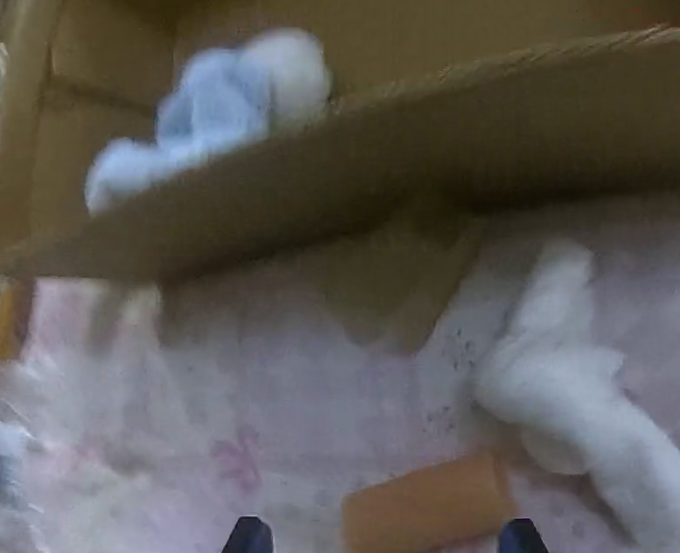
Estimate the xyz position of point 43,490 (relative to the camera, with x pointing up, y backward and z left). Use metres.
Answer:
(-0.110, -0.255, 0.172)

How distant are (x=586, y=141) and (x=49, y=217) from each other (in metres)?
0.208

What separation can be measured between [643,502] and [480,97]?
9.2 centimetres

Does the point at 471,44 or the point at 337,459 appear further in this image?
the point at 471,44

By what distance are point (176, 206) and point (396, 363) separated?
0.080 metres

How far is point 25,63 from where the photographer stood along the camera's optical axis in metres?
0.207

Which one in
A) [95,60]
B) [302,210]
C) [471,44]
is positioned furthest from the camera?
[95,60]

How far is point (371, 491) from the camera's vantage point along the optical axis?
0.146 metres

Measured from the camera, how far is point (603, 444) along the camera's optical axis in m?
0.101

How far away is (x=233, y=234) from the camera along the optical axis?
177 millimetres

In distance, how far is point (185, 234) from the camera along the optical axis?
6.68 inches

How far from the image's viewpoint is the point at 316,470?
0.163m

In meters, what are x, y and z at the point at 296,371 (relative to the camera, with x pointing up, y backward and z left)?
(-0.032, -0.182, 0.015)

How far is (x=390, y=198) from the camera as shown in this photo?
0.495 ft

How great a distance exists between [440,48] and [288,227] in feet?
0.306

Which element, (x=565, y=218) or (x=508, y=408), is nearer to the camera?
(x=508, y=408)

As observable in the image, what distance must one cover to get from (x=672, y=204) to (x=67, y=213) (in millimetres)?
232

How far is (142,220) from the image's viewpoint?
0.147 m

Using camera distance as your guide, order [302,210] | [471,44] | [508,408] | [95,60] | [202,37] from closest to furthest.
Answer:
1. [508,408]
2. [302,210]
3. [471,44]
4. [95,60]
5. [202,37]

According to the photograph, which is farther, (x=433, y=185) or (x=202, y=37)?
(x=202, y=37)

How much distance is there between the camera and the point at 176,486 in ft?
0.657

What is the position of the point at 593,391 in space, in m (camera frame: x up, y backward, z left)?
(-0.023, -0.104, -0.054)

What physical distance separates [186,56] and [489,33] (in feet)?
0.572
